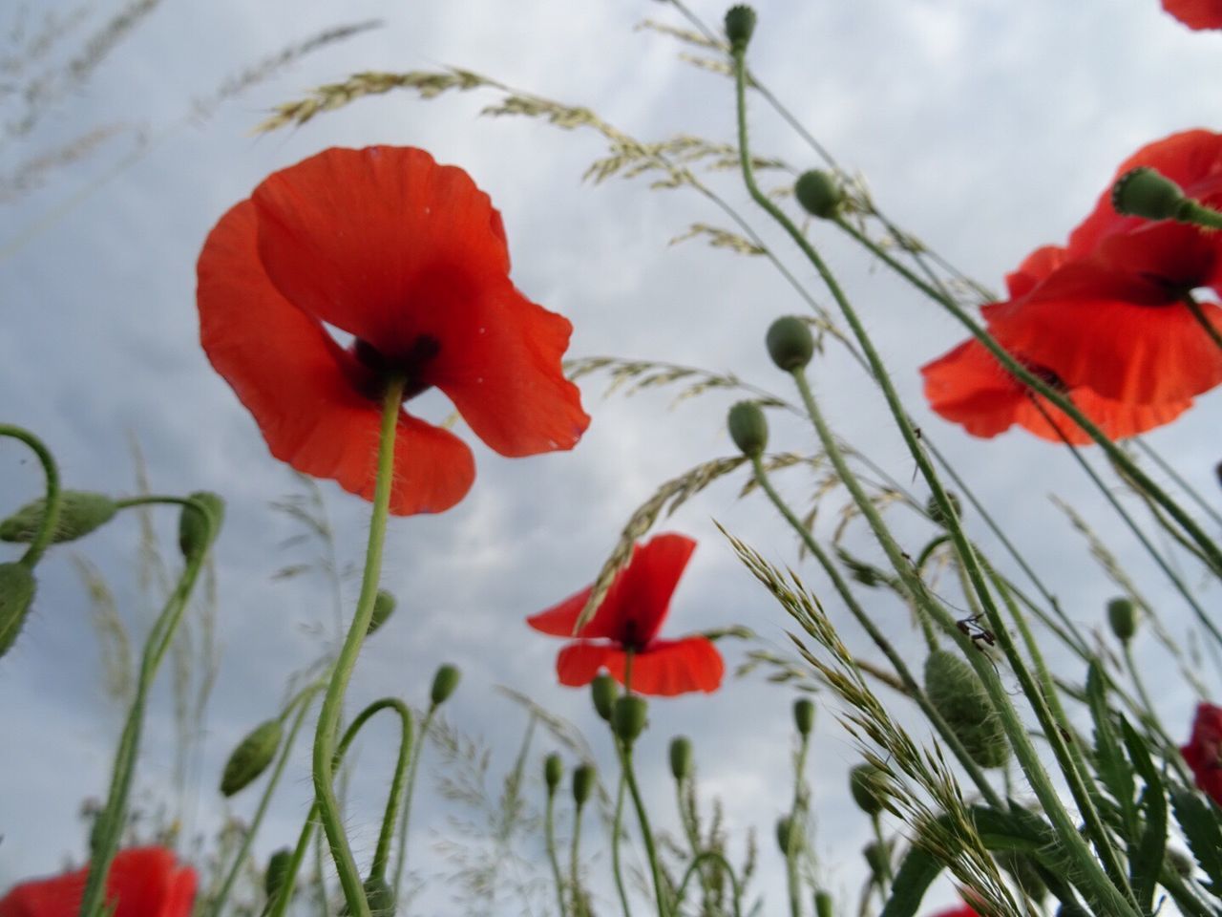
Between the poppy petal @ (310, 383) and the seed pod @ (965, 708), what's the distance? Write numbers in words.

one hundred twenty-one millimetres

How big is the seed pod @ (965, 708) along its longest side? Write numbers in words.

twenty-one millimetres

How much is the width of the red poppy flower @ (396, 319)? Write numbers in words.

sixty-nine millimetres

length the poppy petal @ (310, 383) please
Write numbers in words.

fifty-nine millimetres

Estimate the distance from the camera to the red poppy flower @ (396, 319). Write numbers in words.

two hundred twenty millimetres

